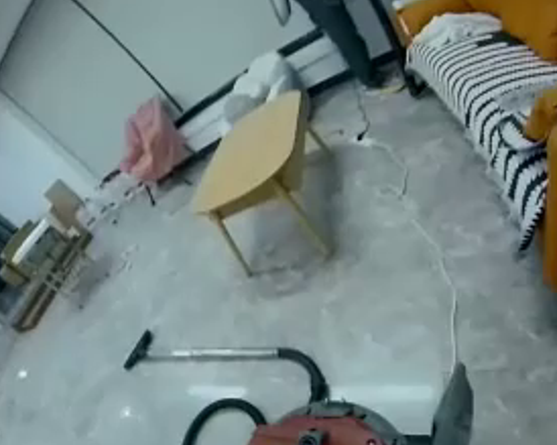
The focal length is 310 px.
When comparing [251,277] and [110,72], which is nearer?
[251,277]

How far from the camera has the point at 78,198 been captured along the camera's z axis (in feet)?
13.340

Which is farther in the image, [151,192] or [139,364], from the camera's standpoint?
[151,192]

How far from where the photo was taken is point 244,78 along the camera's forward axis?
111.00 inches

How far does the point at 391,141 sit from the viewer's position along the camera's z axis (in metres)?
1.808

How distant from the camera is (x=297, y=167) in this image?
129.4 cm

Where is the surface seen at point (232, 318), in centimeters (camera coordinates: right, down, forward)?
(-19.2, 42.2, 133.9)

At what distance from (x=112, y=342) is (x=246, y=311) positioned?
1.058 m

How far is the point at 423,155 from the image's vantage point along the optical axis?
157.4 cm

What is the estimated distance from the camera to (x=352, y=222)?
145.9cm

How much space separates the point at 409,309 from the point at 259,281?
686 millimetres

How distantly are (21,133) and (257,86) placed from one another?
3255mm

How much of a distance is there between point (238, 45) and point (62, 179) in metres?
3.024

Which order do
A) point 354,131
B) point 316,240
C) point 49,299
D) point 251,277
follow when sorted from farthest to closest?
point 49,299 → point 354,131 → point 251,277 → point 316,240

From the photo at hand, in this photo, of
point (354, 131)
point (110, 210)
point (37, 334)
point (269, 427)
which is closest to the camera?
point (269, 427)

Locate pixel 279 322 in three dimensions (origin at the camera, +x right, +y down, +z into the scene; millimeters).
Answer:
(16, 385, 1200)

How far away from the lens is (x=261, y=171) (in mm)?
1202

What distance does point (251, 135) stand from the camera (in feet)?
5.282

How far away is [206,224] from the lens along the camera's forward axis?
2211mm

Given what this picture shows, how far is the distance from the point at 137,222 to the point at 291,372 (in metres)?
2.785

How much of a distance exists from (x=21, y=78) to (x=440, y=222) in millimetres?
4422

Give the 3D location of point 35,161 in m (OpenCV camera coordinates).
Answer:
(-3.321, -1.137, 3.665)
